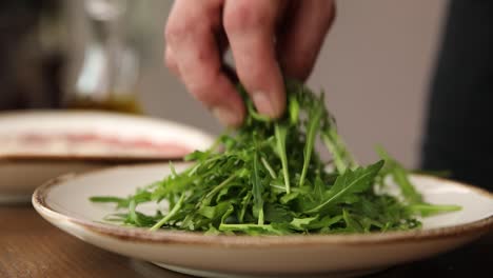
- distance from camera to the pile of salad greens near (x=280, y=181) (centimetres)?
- roughly 60.7 centimetres
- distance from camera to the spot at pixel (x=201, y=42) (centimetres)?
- roughly 66.8 centimetres
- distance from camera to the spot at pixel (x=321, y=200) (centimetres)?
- roughly 58.5 centimetres
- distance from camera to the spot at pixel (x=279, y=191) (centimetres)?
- roughly 60.1 centimetres
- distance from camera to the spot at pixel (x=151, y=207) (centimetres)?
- roughly 67.1 centimetres
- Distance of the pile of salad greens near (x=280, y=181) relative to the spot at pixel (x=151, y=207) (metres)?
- roughly 0.103 metres
